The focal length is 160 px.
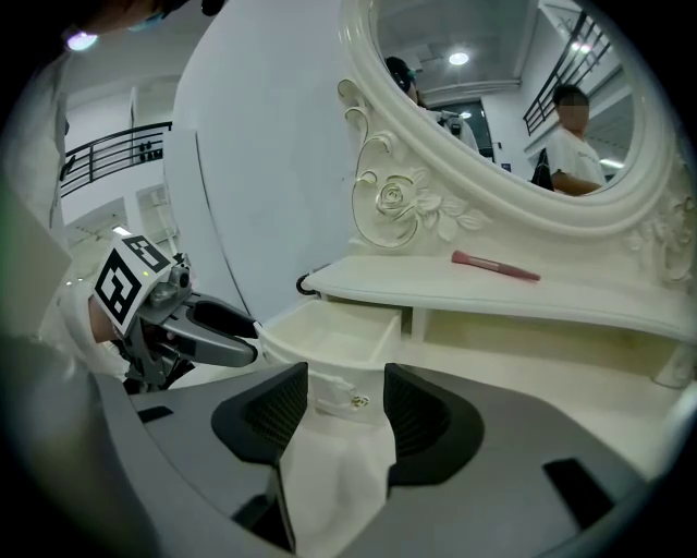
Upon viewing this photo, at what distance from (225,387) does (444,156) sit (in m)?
0.293

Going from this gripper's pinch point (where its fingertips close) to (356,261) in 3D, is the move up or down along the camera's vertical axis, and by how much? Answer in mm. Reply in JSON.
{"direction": "up", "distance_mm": 93}

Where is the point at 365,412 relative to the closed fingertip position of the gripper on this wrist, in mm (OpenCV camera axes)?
(24, 63, 18)

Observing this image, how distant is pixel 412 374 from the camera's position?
2.97 inches

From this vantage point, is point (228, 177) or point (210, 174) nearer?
point (228, 177)

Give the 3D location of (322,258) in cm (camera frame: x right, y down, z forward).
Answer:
(-6.3, -6.6, 44.4)

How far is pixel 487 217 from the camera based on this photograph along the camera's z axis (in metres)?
0.173

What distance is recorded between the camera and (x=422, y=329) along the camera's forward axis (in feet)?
0.641

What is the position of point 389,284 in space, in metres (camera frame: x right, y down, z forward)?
(0.050, 0.003, 0.186)

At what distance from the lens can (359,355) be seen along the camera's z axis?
202 mm

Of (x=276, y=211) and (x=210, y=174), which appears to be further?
(x=210, y=174)

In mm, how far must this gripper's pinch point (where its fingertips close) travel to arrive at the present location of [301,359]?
49

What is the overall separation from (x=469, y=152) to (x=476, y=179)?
0.036 metres

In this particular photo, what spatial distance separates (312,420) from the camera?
0.465 ft

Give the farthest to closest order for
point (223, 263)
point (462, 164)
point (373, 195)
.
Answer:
point (223, 263) > point (373, 195) > point (462, 164)

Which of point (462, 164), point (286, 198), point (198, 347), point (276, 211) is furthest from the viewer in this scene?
point (276, 211)

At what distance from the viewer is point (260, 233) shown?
1.969 ft

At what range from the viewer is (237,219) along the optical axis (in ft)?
2.266

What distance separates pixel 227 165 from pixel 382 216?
2.764 ft

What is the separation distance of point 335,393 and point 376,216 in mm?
265

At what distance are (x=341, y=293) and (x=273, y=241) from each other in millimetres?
468

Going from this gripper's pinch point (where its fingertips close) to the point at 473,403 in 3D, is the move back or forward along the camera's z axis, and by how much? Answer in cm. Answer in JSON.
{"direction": "back", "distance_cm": 6.3}

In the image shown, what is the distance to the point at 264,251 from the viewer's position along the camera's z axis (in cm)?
63.4

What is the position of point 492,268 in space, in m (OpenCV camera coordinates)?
(0.177, -0.017, 0.160)

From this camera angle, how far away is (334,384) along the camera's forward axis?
0.396 feet

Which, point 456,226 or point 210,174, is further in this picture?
point 210,174

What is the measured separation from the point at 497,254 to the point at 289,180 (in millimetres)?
490
